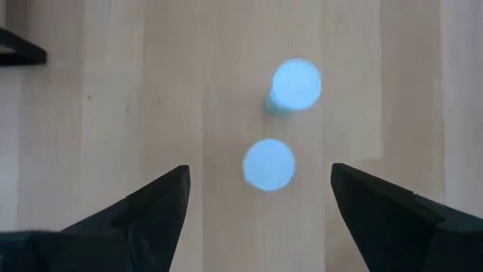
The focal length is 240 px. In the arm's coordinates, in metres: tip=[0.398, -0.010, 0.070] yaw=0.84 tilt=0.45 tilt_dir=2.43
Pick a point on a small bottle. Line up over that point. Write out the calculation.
Small bottle: pixel (294, 94)
Spot straight below the gripper: (261, 172)
Gap right in the picture ~ 0.018 m
Gap up in the picture ~ 0.040 m
Picture right, in the arm's axes = (cos(yaw), sin(yaw)) = (cos(0.84), sin(0.84)) = (0.667, 0.745)
Picture up, in the arm's axes = (-sin(yaw), cos(yaw)) = (-0.745, 0.667)
Move = gap right * picture right + gap up * picture up = 0.018 * (0.667, 0.745) + 0.040 * (-0.745, 0.667) = (-0.018, 0.040) m
Target = tip + move = (0.398, -0.010) + (-0.018, 0.040) = (0.380, 0.030) m
Length of the move = sqrt((-0.018)**2 + 0.040**2) = 0.044 m
Already lined up (within 0.02 m)? 0.044 >= 0.02, so no
